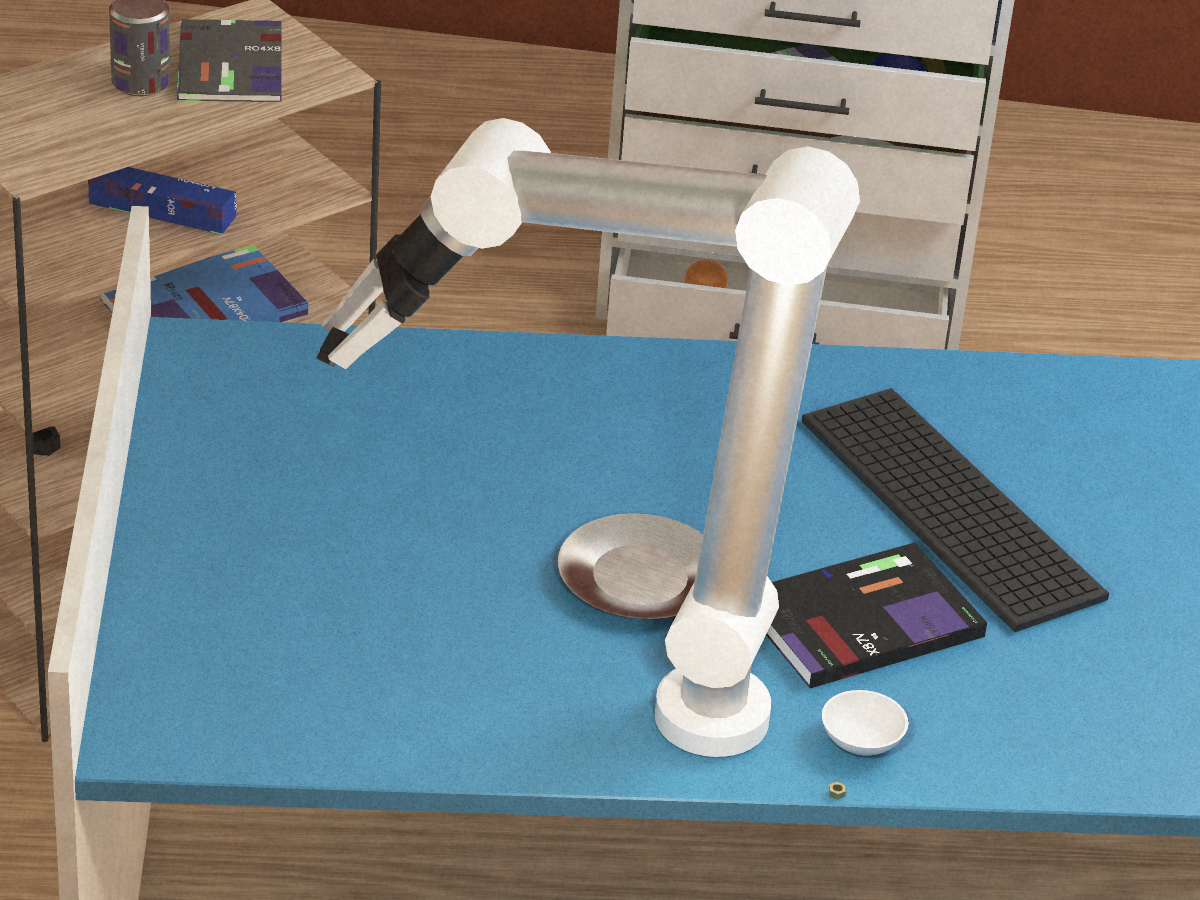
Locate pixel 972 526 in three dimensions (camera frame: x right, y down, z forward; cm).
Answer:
(42.6, 8.8, 364.4)

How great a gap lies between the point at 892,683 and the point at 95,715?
85.1cm

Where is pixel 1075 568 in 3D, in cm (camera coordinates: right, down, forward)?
(53.7, 13.4, 359.4)

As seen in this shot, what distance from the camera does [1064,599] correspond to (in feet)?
11.645

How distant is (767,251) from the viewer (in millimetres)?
2956

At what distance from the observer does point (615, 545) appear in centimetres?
359.2

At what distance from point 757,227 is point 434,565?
767mm

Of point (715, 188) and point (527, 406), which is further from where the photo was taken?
point (527, 406)

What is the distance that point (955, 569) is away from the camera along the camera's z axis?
359.3 centimetres

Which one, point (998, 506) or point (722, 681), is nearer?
point (722, 681)

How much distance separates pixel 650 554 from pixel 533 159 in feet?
2.077

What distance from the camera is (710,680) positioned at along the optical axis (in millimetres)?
3273

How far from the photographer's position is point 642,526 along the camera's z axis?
361.1 cm

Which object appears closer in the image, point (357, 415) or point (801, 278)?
point (801, 278)

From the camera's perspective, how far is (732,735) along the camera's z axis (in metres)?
3.308

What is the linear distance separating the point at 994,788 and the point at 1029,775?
0.045 meters

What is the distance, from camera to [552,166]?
3.095 metres
